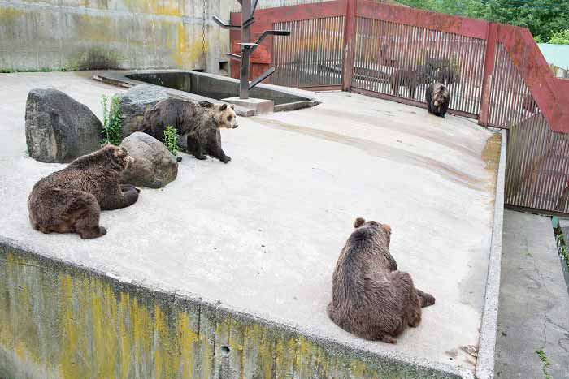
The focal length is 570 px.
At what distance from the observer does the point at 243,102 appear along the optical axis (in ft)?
35.1

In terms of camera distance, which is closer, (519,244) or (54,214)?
(54,214)

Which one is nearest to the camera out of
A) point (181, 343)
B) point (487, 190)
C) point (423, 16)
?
point (181, 343)

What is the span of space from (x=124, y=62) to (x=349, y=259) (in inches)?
452

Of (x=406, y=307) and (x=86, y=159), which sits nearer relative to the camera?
(x=406, y=307)

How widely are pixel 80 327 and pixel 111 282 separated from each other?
1.86 feet

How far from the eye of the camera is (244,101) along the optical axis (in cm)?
1072

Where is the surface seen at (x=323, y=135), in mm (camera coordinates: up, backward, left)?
(915, -9664, -672)

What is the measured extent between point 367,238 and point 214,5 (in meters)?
14.0

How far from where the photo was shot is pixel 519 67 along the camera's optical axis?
40.0 ft

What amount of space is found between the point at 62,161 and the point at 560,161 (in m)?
8.58

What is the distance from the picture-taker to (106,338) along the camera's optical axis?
4.51 metres

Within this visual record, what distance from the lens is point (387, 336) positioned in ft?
12.7

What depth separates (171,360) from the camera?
4.33m

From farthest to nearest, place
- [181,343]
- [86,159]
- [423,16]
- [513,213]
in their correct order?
1. [423,16]
2. [513,213]
3. [86,159]
4. [181,343]

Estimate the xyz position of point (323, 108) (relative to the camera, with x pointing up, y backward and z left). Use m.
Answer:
(1.77, -12.35, -0.86)

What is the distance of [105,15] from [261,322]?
11531mm

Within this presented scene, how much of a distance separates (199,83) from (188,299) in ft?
35.4

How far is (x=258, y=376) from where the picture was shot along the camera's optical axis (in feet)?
13.5

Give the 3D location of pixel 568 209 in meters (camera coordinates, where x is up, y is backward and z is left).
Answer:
(-0.37, -10.29, -5.16)

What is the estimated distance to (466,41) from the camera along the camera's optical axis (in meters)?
13.3

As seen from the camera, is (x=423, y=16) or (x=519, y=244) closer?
(x=519, y=244)

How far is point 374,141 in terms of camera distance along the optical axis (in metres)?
9.76
